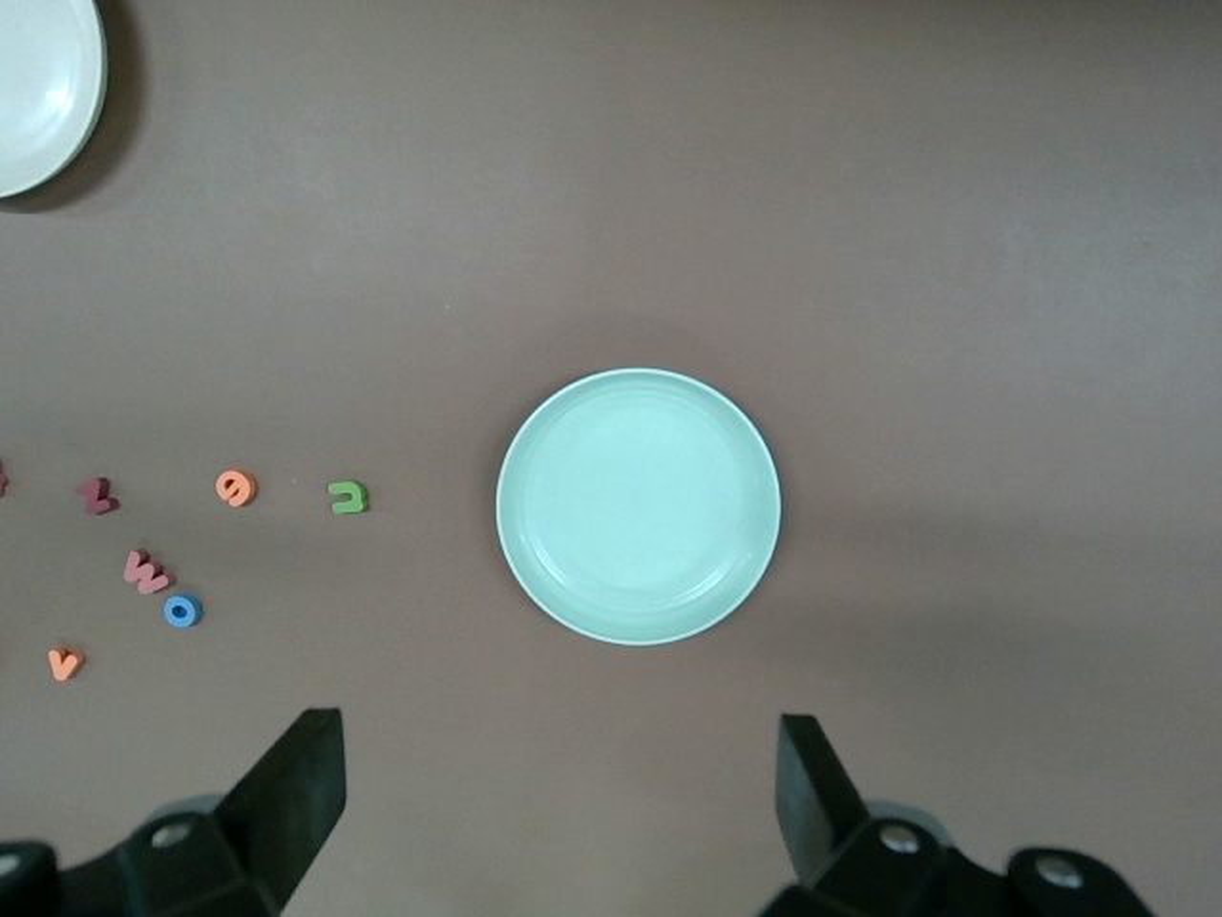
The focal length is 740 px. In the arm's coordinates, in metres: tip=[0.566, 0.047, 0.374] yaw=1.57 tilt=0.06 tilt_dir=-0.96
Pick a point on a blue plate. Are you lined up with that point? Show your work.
Blue plate: pixel (638, 491)
Where the gripper would land: (622, 466)
Error right in the image ~ 0.012 m
Error up in the image ~ -0.019 m
Image right, in the arm's axes = (cos(yaw), sin(yaw)) = (cos(1.57), sin(1.57)) = (0.001, 1.000)
Image up, in the arm's axes = (-sin(yaw), cos(yaw)) = (-1.000, 0.001)
Move = error right * image right + error up * image up = 0.012 * (0.001, 1.000) + (-0.019) * (-1.000, 0.001) = (0.019, 0.012) m
New position = tip + move = (0.566, 0.047) + (0.019, 0.012) = (0.585, 0.059) m
Distance to move = sqrt(0.019**2 + 0.012**2) = 0.022 m
Lined up (within 0.02 m)? 0.022 >= 0.02, so no
